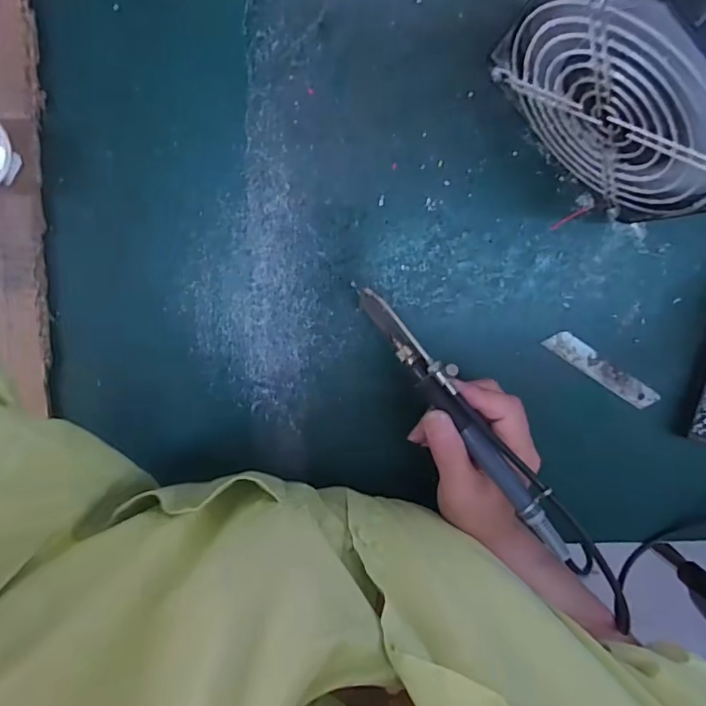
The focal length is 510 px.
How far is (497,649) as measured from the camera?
0.24 metres

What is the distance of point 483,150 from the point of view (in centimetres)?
35.0

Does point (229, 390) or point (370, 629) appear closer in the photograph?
point (370, 629)

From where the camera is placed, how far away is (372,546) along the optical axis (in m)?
0.29

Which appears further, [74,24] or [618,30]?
[74,24]

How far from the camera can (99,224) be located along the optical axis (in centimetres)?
34.4

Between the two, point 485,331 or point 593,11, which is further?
point 485,331

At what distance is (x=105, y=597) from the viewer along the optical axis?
0.20m

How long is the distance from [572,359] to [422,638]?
235 millimetres

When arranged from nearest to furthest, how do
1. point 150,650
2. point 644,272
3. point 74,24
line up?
point 150,650 → point 74,24 → point 644,272

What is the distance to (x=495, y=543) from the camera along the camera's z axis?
337 mm

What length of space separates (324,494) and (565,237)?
24.7 centimetres

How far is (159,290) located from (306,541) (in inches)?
7.92

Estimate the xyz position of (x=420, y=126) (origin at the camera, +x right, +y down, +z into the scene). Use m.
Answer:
(0.046, -0.154, 0.345)

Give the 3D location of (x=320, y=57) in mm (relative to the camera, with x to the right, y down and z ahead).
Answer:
(-21, -193, 333)

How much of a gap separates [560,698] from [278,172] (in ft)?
1.09

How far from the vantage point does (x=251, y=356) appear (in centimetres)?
36.5

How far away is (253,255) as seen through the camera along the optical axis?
353 millimetres

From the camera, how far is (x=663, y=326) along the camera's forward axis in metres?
0.38

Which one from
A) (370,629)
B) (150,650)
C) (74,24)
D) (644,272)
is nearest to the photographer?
(150,650)

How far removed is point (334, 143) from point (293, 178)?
0.119 ft

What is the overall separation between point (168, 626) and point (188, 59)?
0.32 meters

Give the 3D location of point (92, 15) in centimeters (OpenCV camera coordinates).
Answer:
(-16.1, -20.9, 31.8)
